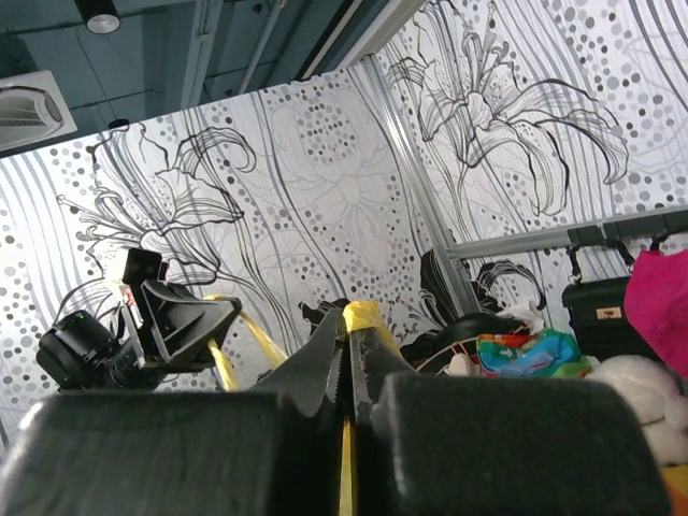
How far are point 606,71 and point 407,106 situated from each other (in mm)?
461

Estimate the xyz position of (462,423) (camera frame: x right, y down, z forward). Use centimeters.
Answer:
(0.9, 1.2, 3.2)

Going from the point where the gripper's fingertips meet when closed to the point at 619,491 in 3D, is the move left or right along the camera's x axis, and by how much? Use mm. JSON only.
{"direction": "right", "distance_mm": 19}

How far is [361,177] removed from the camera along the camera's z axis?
1.015 m

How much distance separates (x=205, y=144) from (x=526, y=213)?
2.206 feet

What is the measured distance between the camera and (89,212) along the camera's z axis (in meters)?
0.768

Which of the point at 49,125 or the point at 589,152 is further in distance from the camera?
the point at 49,125

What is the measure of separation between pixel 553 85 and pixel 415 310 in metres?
0.586

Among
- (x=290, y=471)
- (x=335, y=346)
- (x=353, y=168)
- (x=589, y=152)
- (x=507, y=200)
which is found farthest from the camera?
(x=353, y=168)

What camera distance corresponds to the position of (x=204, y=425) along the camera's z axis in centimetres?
3.2

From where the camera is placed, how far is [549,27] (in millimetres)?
659

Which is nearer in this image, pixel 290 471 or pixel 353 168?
pixel 290 471

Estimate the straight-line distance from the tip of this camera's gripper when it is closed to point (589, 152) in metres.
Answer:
0.703

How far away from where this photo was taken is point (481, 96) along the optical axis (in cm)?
81.7

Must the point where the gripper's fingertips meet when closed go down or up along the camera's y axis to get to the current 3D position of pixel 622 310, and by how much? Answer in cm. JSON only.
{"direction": "down", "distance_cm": 5.6}

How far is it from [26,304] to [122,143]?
337 millimetres

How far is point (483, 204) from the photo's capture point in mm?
933

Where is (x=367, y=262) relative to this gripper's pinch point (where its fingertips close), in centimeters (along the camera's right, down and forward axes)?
(5.2, -2.1, 86.4)

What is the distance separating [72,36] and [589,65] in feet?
11.511

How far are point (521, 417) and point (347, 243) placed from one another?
3.157 feet

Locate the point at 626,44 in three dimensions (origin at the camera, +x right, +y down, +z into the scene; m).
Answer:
(0.397, -0.311, 0.584)

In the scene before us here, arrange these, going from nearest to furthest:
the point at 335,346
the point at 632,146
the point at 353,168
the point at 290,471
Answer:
the point at 290,471
the point at 335,346
the point at 632,146
the point at 353,168

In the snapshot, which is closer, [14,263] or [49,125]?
[14,263]

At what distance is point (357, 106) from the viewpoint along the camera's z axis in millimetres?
1019

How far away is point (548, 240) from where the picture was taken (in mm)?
811

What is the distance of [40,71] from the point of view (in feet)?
9.322

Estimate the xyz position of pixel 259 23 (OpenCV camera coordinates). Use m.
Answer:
(-0.697, -1.949, 3.350)
